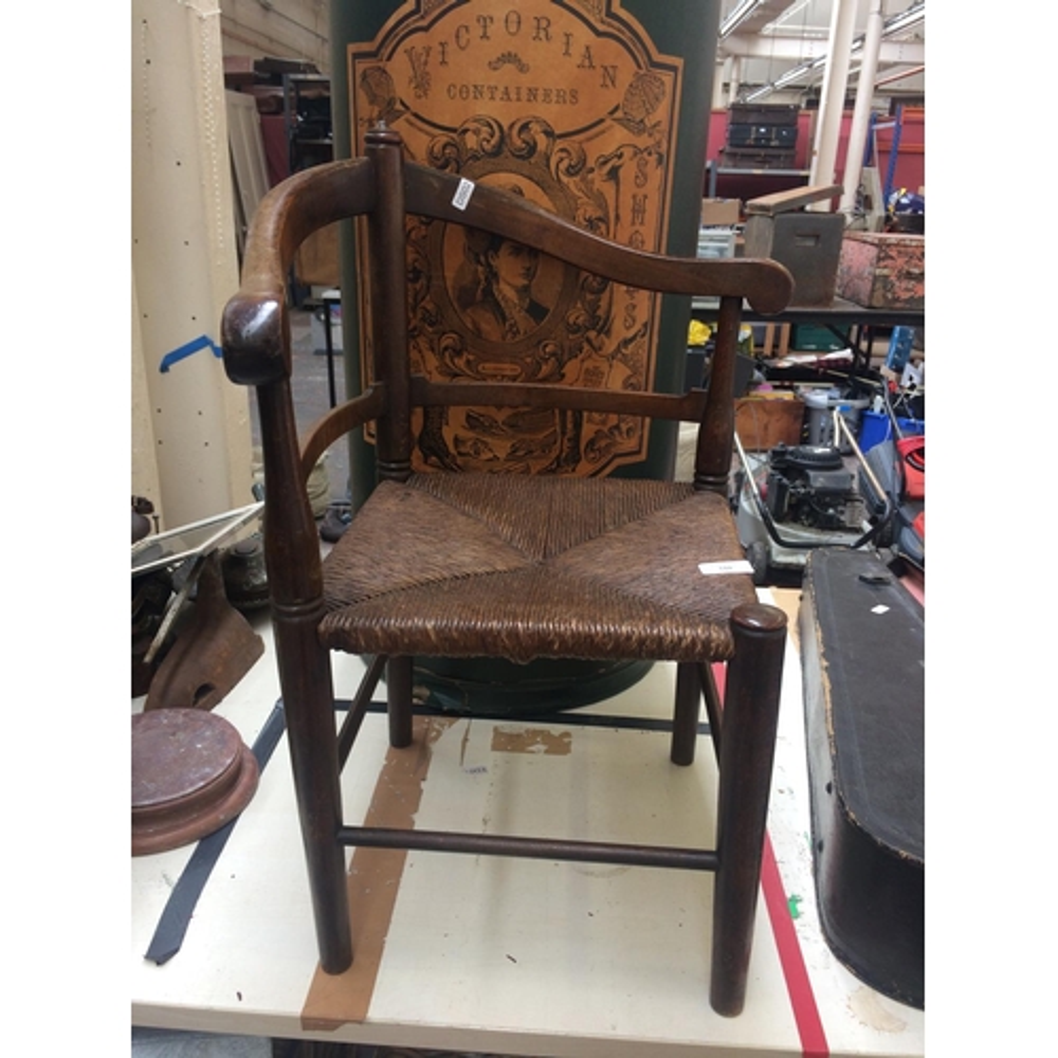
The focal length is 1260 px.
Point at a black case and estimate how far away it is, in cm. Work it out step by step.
Location: (868, 764)
Opposite edges: (847, 549), (885, 993)
Apparent size = √((885 - 847)² + (993 - 549)²) = 446 px
True size ≈ 37.9 cm
Depth = focal length · true size / apparent size = 1260 · 37.9 / 446 = 107.1 cm
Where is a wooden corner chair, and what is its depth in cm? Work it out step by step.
Location: (502, 540)
Opposite edges: (331, 166), (724, 1010)
Apparent size = √((724 - 331)² + (1010 - 166)²) = 931 px
True size ≈ 73.6 cm
Depth = focal length · true size / apparent size = 1260 · 73.6 / 931 = 99.6 cm
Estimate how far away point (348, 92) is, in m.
1.13
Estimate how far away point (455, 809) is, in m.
1.13
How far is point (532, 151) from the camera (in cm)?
112.0
